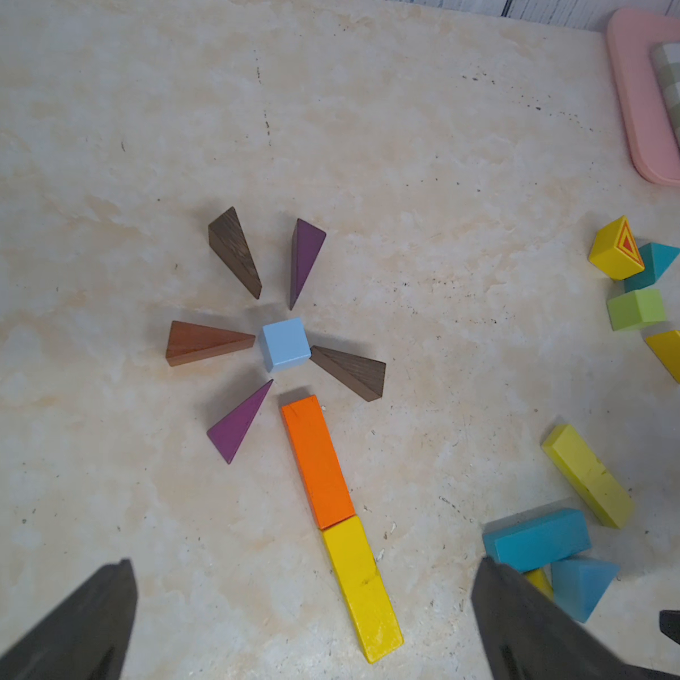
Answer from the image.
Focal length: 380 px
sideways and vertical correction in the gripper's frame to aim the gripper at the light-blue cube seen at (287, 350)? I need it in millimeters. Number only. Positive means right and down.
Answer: -5, +31
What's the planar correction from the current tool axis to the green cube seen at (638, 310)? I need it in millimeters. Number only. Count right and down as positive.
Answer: +320, +32
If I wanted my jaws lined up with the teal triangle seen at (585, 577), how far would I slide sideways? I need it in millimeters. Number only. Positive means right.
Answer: +224
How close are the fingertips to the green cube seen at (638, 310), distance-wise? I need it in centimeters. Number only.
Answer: 42.2
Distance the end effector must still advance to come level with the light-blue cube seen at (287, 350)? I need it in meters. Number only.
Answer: 0.186
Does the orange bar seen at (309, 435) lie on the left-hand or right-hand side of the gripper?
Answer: right
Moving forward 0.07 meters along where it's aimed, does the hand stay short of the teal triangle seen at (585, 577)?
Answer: Yes
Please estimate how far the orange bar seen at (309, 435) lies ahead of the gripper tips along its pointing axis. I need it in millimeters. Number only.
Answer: 167
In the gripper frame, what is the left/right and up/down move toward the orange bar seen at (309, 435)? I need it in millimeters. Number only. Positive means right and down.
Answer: +11, +87
